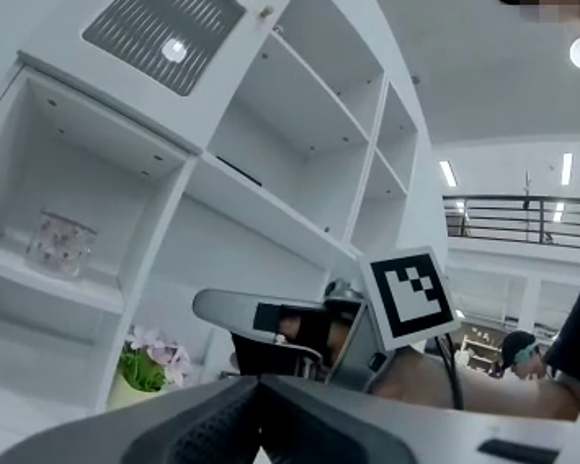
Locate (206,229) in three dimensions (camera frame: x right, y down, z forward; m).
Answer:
(-0.218, -0.008, 0.622)

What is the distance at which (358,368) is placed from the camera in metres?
0.13

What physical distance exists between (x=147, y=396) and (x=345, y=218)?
1.958 ft

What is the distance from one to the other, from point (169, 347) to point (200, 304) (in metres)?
0.35

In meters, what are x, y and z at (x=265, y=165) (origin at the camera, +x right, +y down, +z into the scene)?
(-0.070, -0.198, 0.721)

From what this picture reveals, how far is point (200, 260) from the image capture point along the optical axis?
2.001 feet

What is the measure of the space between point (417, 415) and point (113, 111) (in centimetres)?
40.9

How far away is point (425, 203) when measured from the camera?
1.65m

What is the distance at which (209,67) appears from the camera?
1.115ft

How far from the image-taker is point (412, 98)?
1.52 metres

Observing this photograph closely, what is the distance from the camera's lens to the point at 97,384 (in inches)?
10.72

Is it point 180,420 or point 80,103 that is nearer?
point 180,420

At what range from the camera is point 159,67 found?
0.952 feet

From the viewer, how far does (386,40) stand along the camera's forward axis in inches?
51.38

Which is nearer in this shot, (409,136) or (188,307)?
(188,307)

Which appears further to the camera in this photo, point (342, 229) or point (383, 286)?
point (342, 229)

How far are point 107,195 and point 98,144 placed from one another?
0.12 meters

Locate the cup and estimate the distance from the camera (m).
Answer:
(61,244), 0.242 m
